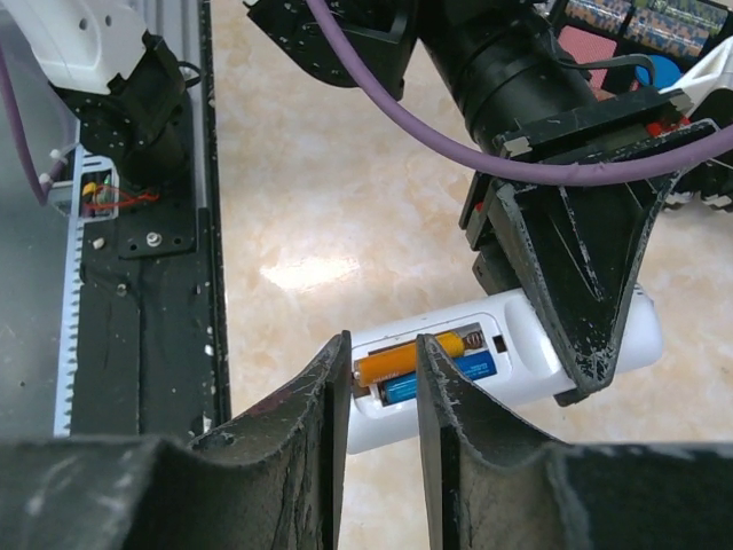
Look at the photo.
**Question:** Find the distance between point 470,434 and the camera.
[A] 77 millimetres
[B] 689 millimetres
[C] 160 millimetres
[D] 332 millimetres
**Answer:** [A] 77 millimetres

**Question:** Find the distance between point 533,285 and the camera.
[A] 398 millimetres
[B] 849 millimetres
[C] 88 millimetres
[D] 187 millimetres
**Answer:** [D] 187 millimetres

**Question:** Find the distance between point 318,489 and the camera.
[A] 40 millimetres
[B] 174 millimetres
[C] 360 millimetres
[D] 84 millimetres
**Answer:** [D] 84 millimetres

